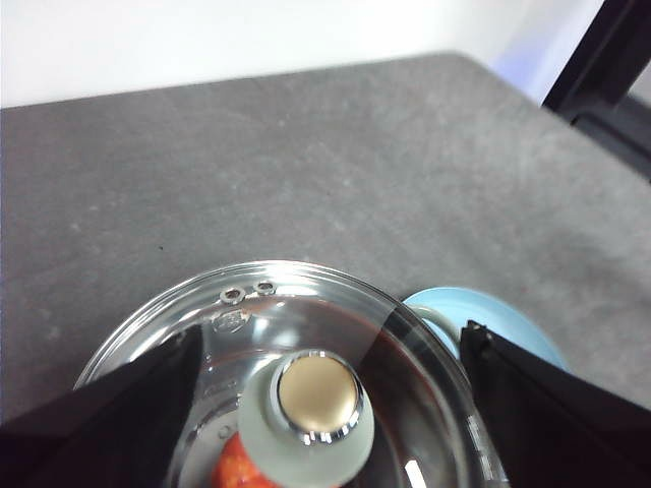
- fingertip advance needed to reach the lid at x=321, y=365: 8.1 cm
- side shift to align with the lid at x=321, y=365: 0.6 cm to the left
